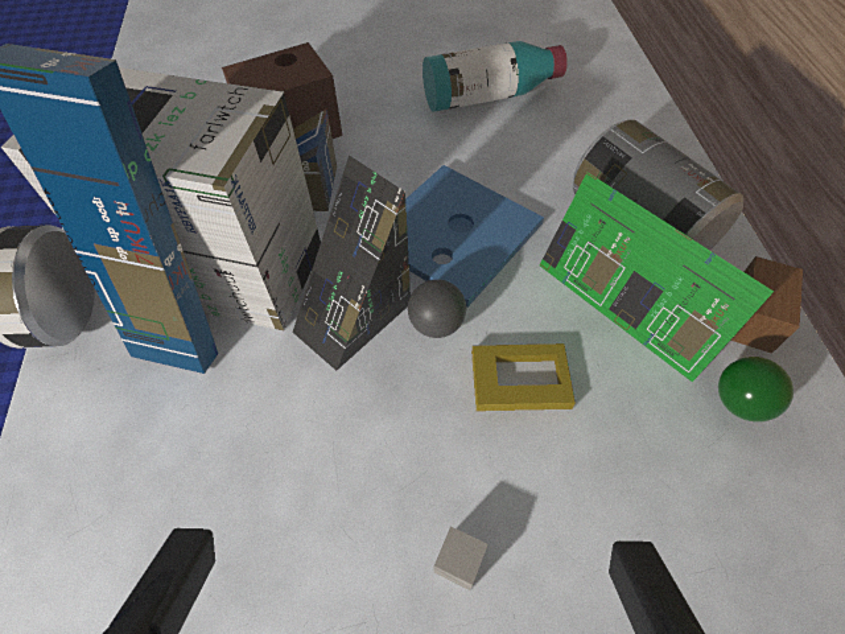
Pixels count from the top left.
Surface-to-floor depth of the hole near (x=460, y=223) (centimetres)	0.5
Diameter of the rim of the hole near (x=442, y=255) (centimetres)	1.8
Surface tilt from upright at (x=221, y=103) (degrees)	90
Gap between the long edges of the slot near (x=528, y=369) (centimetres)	2.3
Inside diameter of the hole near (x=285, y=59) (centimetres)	2.0
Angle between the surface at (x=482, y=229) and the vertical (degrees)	90
